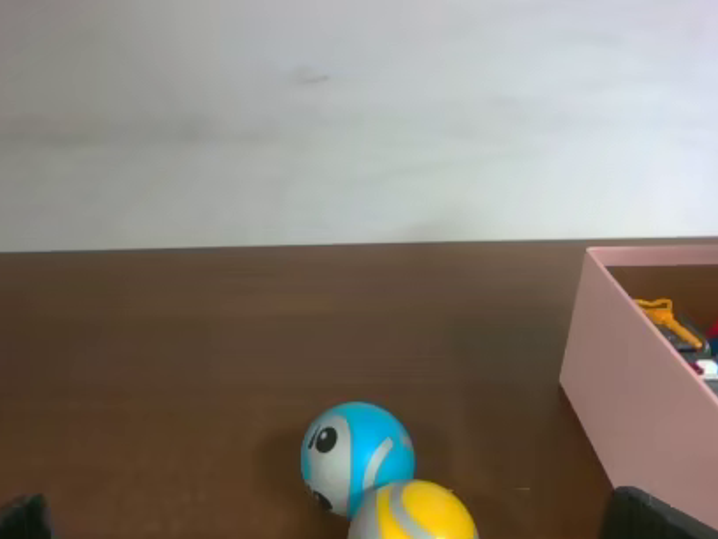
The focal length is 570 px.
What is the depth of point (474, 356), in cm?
43.5
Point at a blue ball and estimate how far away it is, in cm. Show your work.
Pixel: (358, 451)
Opposite edges: (306, 484), (401, 424)
Size in pixels = √((401 - 306)² + (484 - 424)²) = 112 px
Actual size ≈ 5.7 cm
Depth = focal length × actual size / size in pixels = 570 × 5.7 / 112 = 29.0 cm
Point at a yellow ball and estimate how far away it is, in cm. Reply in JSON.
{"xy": [412, 534], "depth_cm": 23.2}
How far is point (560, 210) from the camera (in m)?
0.609
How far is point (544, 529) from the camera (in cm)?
29.6
